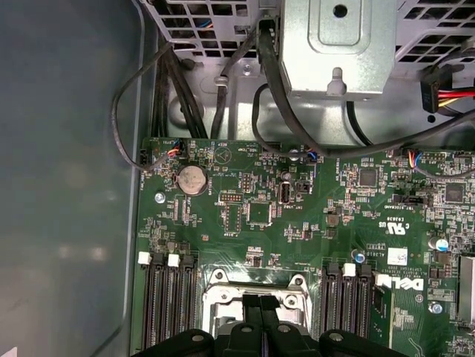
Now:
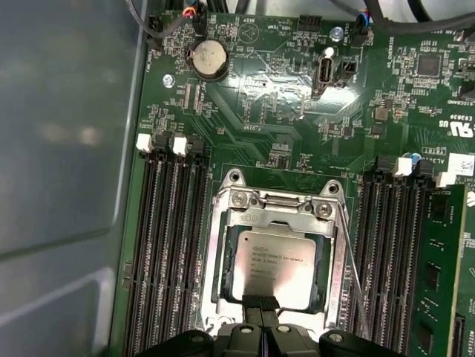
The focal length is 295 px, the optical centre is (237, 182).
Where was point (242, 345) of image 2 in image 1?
on the gripper
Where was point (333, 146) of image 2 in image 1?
[296, 247]
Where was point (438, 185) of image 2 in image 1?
[376, 283]
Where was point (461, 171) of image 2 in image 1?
[397, 262]
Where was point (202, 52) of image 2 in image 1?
[185, 176]
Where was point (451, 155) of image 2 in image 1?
[389, 249]
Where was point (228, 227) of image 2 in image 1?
[217, 319]
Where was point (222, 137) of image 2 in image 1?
[207, 243]
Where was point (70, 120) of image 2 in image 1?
[88, 269]
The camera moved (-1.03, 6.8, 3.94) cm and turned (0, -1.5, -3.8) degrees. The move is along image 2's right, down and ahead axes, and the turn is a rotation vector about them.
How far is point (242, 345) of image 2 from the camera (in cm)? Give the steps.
Match in image 1: it moves with the camera, so can't triangulate
Depth by eye: about 9.4 cm
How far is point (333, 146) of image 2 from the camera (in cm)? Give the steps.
Match in image 1: (296, 247)
Lens distortion: small
With the camera's turn undone = (296, 247) rotated by (0, 1.5, 3.8) degrees = (300, 251)
Parallax in y = 251 - 146 = 105 px
Pixels from centre = 251 - 182 = 69 px
Depth = (focal length * move down - pixels from centre * move ahead) / parallax = (295 * 6.8 - 69 * 3.94) / 105 = (2006 - 271.86) / 105 = 1734.14 / 105 = 16.5 cm
